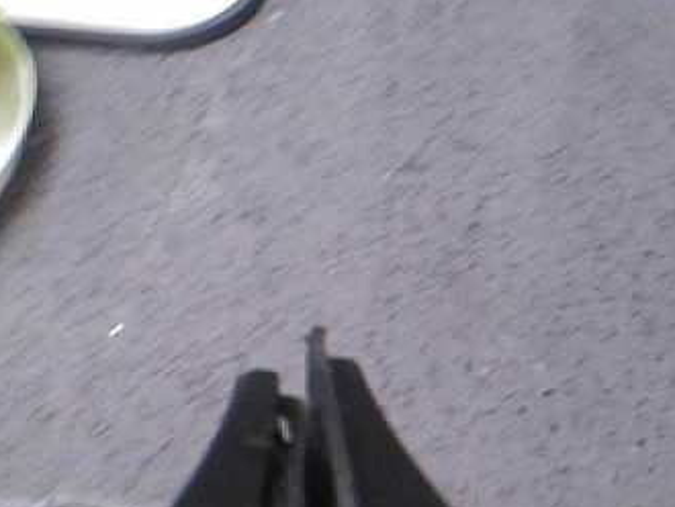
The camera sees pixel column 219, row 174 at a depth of 0.366 metres.
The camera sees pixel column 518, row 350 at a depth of 0.313 metres.
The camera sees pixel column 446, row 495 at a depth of 0.283 metres.
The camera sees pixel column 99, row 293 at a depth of 0.331 metres.
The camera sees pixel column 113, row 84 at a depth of 0.401 metres.
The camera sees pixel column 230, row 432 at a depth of 0.098 metres.
